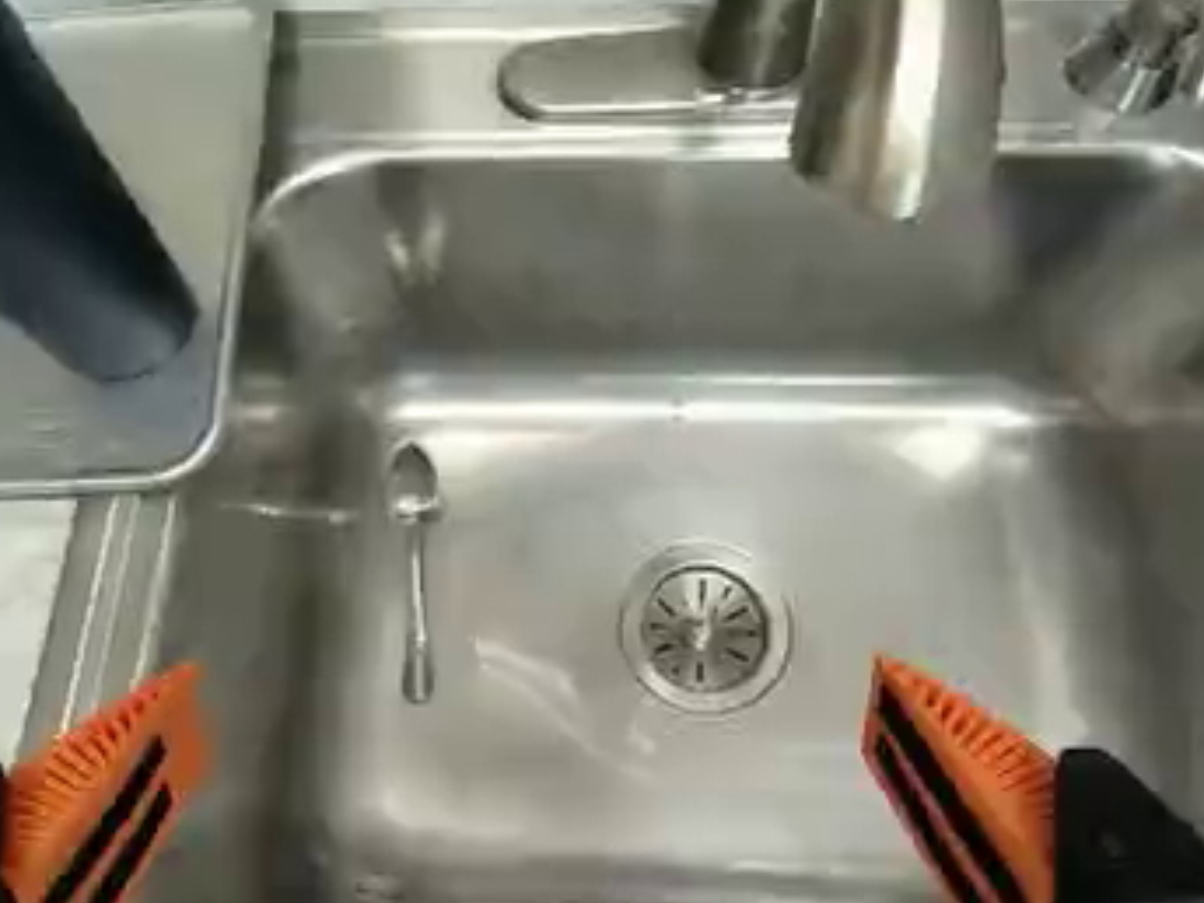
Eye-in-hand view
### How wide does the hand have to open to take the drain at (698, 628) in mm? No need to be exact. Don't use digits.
One hundred seven millimetres

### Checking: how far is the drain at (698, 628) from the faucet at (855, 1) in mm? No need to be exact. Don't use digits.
Four hundred six millimetres

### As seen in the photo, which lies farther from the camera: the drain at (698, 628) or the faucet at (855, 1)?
The drain

